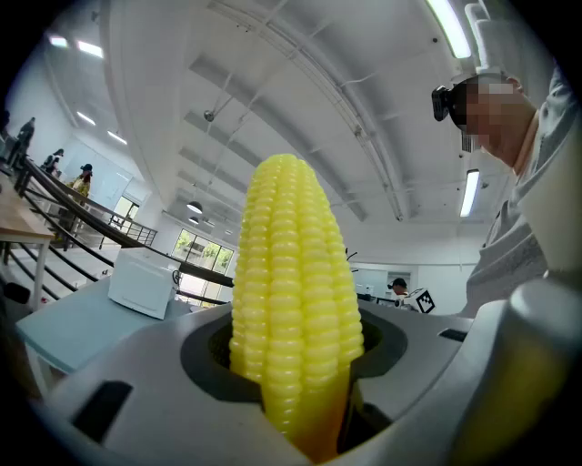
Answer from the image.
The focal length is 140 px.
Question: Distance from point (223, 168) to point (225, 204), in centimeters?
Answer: Around 186.1 centimeters.

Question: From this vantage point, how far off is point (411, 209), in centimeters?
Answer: It's 294.8 centimeters away.

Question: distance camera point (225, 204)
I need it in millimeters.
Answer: Roughly 5463 millimeters.

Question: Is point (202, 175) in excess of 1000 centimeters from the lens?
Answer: No.

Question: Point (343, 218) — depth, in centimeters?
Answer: Roughly 464.3 centimeters.

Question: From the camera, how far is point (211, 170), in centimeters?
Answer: About 386.3 centimeters.

